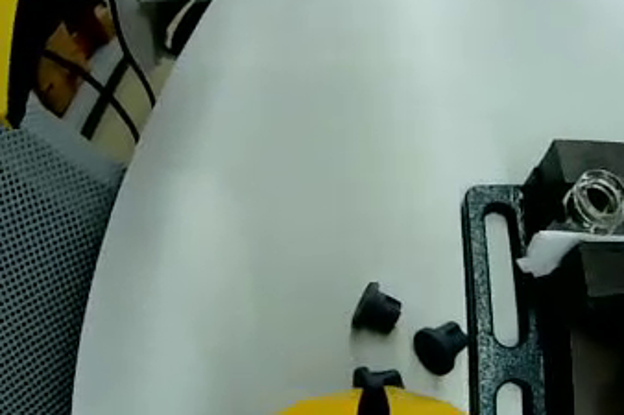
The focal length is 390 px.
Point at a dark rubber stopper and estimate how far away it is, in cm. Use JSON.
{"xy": [434, 343], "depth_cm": 12.7}
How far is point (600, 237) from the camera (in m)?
0.105
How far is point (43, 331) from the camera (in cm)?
15.1
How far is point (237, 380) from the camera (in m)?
0.134
